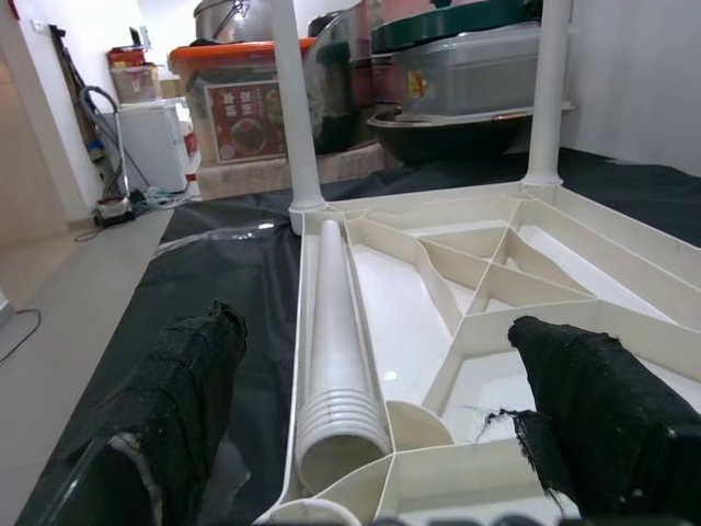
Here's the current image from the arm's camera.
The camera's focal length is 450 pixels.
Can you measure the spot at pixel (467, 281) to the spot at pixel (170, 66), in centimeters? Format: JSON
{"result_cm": 101.4}
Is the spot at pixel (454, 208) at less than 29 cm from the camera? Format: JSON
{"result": false}
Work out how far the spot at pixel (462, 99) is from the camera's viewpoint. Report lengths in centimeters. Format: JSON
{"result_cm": 84.6}
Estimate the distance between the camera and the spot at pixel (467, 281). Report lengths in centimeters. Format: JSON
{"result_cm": 42.9}
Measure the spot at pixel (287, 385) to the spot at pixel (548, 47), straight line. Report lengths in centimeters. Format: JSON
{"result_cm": 52.3}
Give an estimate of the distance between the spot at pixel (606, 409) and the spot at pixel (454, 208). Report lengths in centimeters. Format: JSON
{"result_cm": 53.3}
